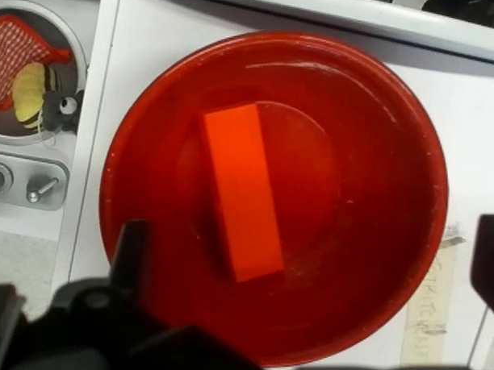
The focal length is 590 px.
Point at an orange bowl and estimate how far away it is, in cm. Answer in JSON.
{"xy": [332, 177], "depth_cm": 31.8}
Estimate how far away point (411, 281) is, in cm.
27.3
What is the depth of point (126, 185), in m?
0.279
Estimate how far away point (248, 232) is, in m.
0.306
